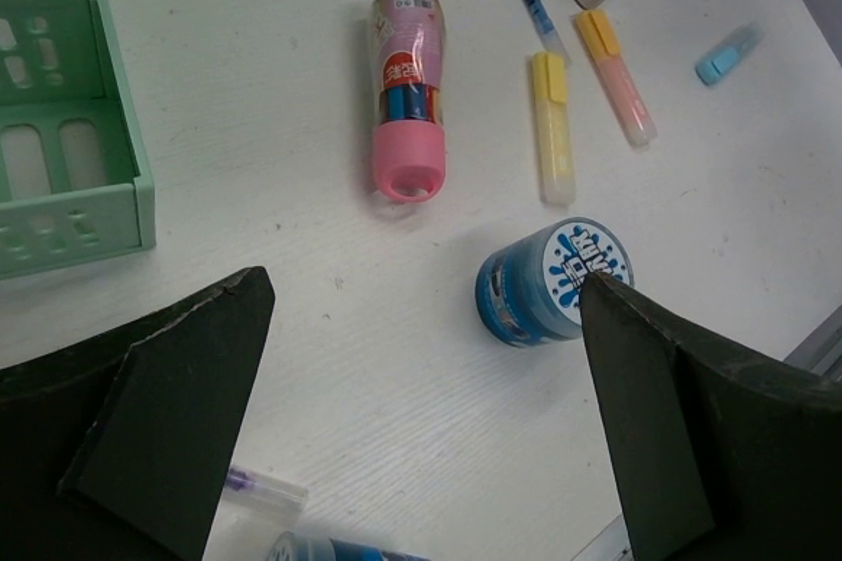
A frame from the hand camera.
Without any mirroring error, which side of the gripper does the orange-capped pink highlighter at (604, 46) show up on in the camera image, left or right?
Right

From the camera's perspective, if the gripper moves sideways to knock the yellow highlighter at (549, 77) aside, is the gripper side farthest from the yellow highlighter at (549, 77) its right or left?
Left

To blur out the yellow highlighter at (549, 77) for privacy, which half of the image can stay sharp, right or left?
Left

